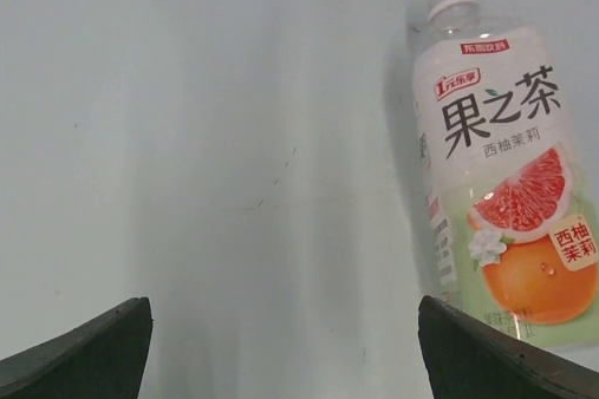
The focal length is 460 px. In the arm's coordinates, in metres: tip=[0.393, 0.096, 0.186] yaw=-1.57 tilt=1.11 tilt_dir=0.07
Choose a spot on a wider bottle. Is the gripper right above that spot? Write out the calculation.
Wider bottle: pixel (521, 252)
Spot straight below the gripper: (322, 333)
Offset right in the picture: about 0.105 m
Offset up in the picture: about 0.033 m
Picture right, in the arm's axes = (cos(yaw), sin(yaw)) = (cos(-1.57), sin(-1.57)) = (0.001, -1.000)
Picture up, in the arm's axes = (-sin(yaw), cos(yaw)) = (1.000, 0.001)
Move = offset right * picture right + offset up * picture up = 0.105 * (0.001, -1.000) + 0.033 * (1.000, 0.001) = (0.033, -0.105) m
Goal = tip + move = (0.393, 0.096) + (0.033, -0.105) = (0.426, -0.009) m
Distance to move = sqrt(0.033^2 + (-0.105)^2) = 0.110 m
Lined up (within 0.02 m)? 0.110 >= 0.02, so no
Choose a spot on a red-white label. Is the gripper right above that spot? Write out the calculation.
Red-white label: pixel (495, 46)
Spot straight below the gripper: (322, 333)
Offset right in the picture: about 0.104 m
Offset up in the picture: about 0.147 m
Picture right, in the arm's axes = (cos(yaw), sin(yaw)) = (cos(-1.57), sin(-1.57)) = (0.001, -1.000)
Picture up, in the arm's axes = (-sin(yaw), cos(yaw)) = (1.000, 0.001)
Move = offset right * picture right + offset up * picture up = 0.104 * (0.001, -1.000) + 0.147 * (1.000, 0.001) = (0.147, -0.104) m
Goal = tip + move = (0.393, 0.096) + (0.147, -0.104) = (0.540, -0.008) m
Distance to move = sqrt(0.147^2 + (-0.104)^2) = 0.180 m
Lined up (within 0.02 m)? 0.180 >= 0.02, so no
